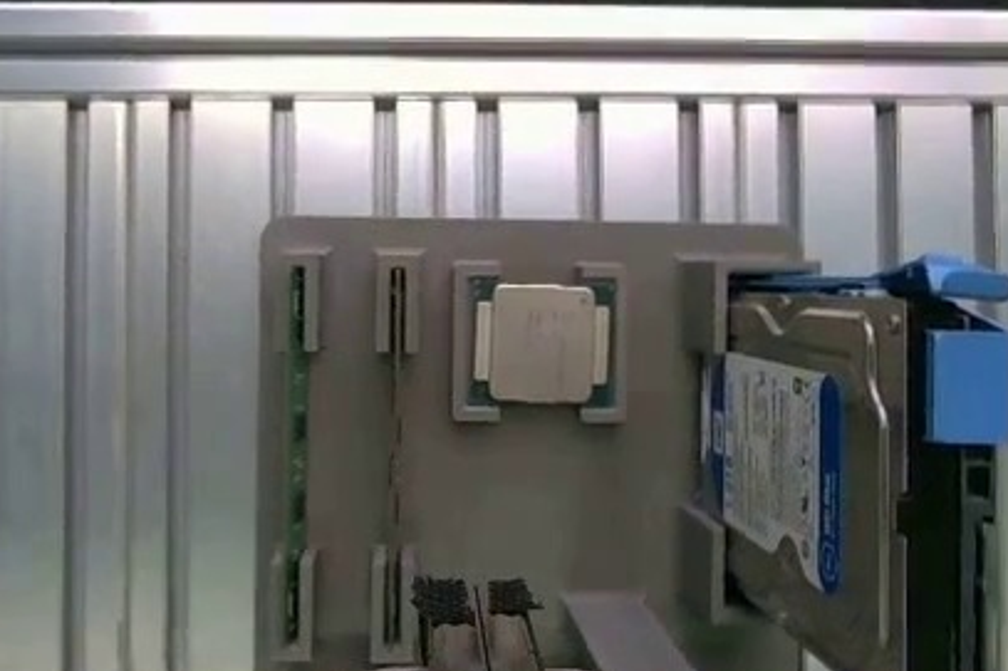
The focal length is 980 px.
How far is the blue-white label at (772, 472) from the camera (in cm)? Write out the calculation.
Real span: about 5.8 cm
Opposite edges: (771, 550), (775, 361)
Span in the image = sqrt((775 - 771)^2 + (550 - 361)^2) = 189 px
Distance from the camera = focal length * real span / span in the image = 980 * 5.8 / 189 = 30.1 cm
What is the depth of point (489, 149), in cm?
38.6
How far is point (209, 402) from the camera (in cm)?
37.3
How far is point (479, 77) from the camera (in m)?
0.38
